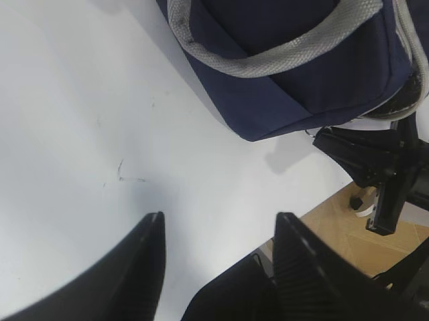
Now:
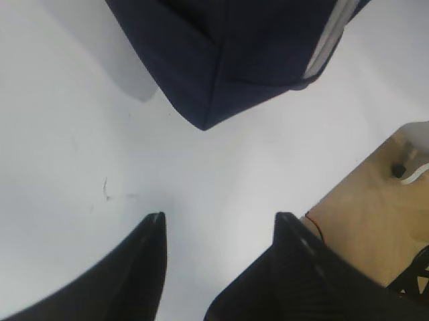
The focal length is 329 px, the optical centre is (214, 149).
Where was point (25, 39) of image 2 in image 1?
[70, 12]
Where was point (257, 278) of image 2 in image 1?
[242, 277]
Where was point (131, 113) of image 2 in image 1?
[156, 102]
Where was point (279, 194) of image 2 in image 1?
[273, 202]
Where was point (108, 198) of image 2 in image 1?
[121, 178]
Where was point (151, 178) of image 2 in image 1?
[164, 167]
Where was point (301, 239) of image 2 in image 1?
on the gripper
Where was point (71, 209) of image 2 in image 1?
[84, 183]
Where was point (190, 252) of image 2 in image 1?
[186, 243]
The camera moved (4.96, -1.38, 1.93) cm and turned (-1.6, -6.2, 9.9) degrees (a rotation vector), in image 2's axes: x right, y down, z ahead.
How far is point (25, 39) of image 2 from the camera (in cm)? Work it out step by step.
In image 1: (70, 12)
Lens distortion: small
Without the rotation = (70, 12) rotated by (1.6, 6.2, -9.9) degrees = (88, 30)
Shift in x = 88 - 25 = 63 px
Pixels from centre = 88 - 214 = -126 px
Depth = (focal length * move right - pixels from centre * move ahead) / shift = (329 * 4.96 - (-126) * 1.93) / 63 = (1631.84 - (-243.18)) / 63 = 1875.02 / 63 = 29.8 cm
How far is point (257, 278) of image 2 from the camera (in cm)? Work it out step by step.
In image 1: (242, 277)
Lens distortion: small
Without the rotation = (242, 277) rotated by (1.6, 6.2, -9.9) degrees = (299, 259)
Shift in x = 299 - 257 = 42 px
Pixels from centre = 299 - 214 = 85 px
Depth = (focal length * move right - pixels from centre * move ahead) / shift = (329 * 4.96 - 85 * 1.93) / 42 = (1631.84 - 164.05) / 42 = 1467.79 / 42 = 34.9 cm
